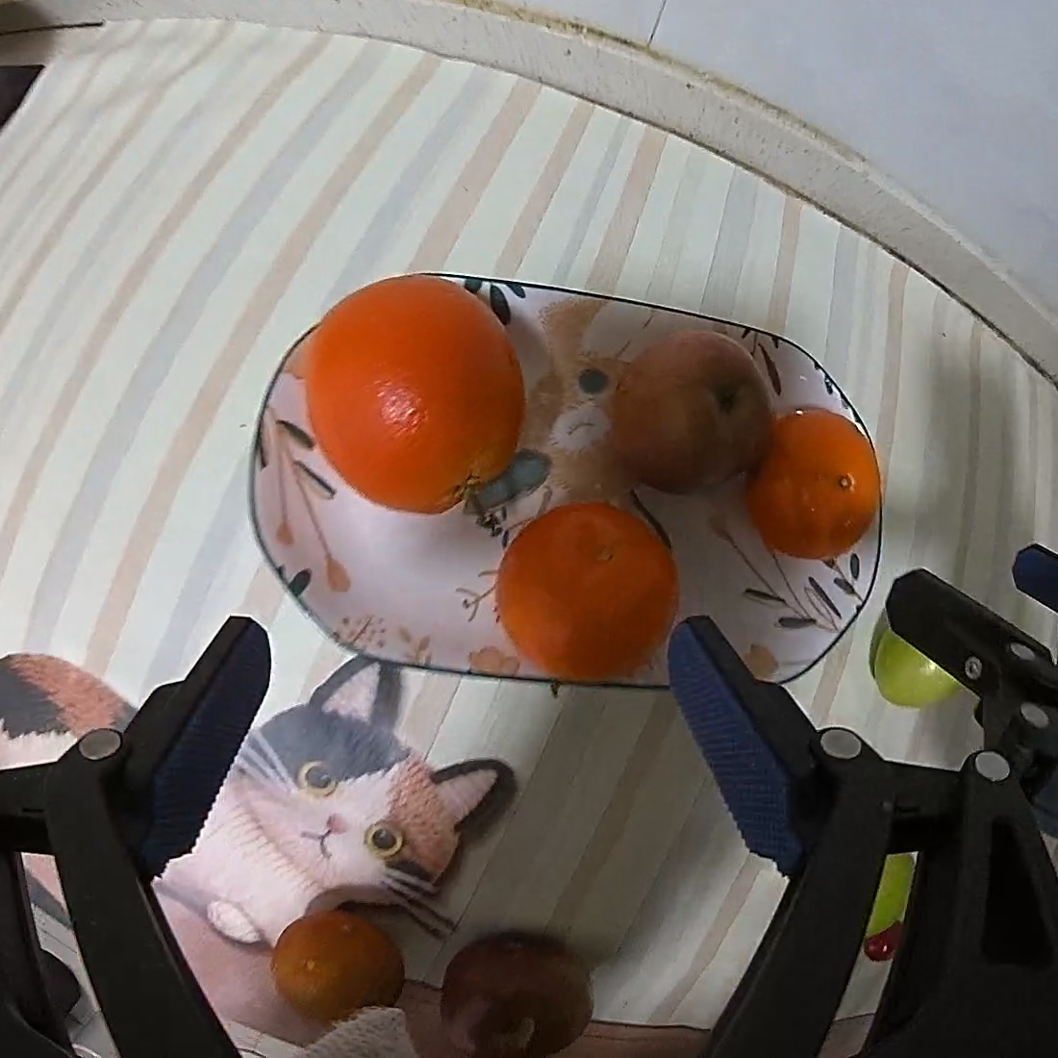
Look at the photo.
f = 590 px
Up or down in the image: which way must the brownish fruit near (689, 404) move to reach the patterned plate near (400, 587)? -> Down.
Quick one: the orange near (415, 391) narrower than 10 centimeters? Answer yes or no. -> Yes.
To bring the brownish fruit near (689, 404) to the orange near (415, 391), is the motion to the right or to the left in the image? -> Left.
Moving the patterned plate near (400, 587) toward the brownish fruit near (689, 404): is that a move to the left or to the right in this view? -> Right.
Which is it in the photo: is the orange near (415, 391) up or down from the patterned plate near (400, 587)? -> Up.
